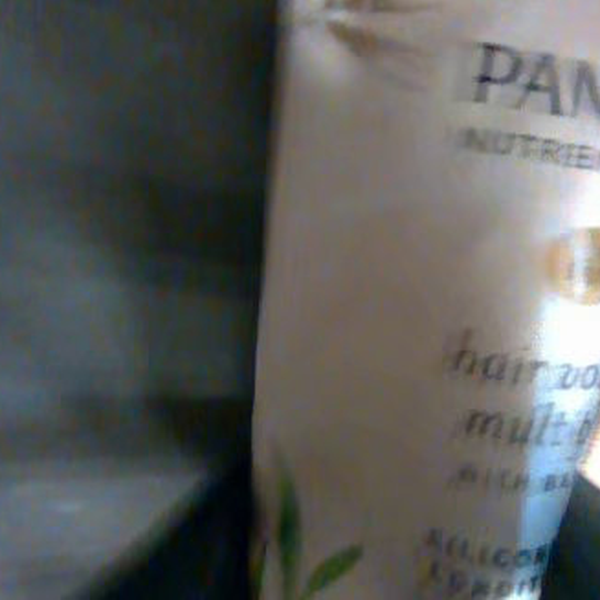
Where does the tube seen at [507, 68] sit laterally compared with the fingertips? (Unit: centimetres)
right by 1.3 cm

